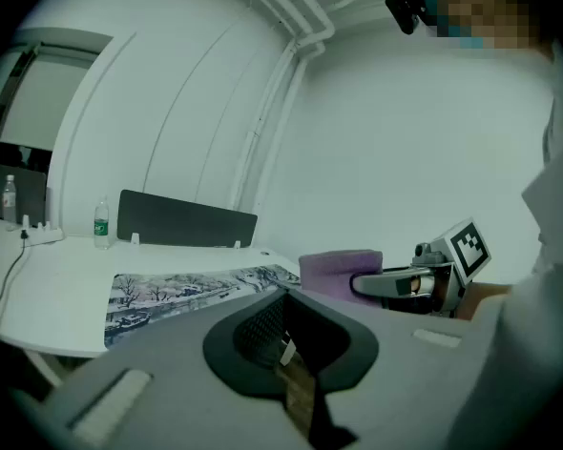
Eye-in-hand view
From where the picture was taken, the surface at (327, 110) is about 947 millimeters away.
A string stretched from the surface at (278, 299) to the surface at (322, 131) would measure 1214 millimeters.
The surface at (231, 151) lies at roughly 881 millimeters from the camera.
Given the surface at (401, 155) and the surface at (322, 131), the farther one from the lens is the surface at (322, 131).
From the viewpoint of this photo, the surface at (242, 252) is 943 millimeters away.
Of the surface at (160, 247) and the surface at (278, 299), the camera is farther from the surface at (160, 247).
